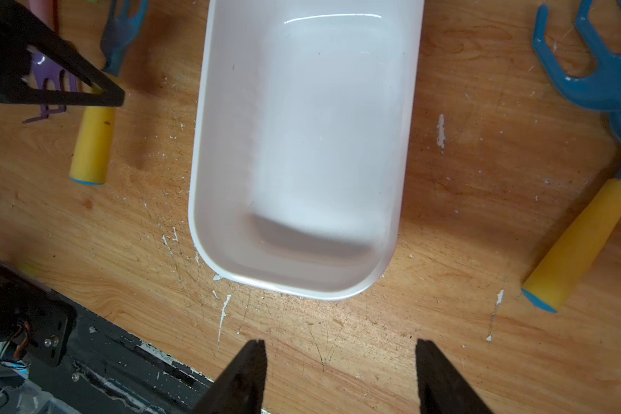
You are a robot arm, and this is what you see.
A puck slides from the yellow handle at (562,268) horizontally toward the right border of the image. Will it go over the image's central vertical line?

no

If this photo were printed and then turned round through a full circle, which side would the yellow handle be on, right or left?

right

